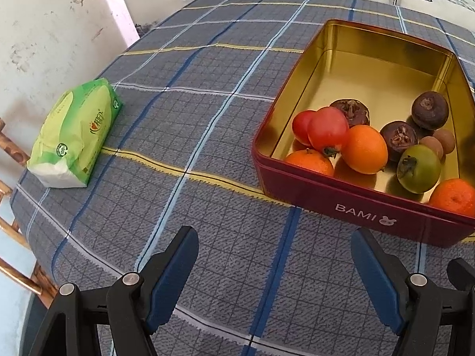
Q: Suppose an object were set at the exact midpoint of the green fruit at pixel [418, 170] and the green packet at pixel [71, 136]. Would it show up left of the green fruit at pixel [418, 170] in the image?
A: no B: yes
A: B
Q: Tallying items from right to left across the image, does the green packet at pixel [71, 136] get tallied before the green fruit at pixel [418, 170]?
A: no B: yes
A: A
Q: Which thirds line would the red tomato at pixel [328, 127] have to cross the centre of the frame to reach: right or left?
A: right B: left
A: B
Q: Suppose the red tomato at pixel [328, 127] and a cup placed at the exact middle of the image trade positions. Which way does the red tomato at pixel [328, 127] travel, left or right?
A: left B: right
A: A
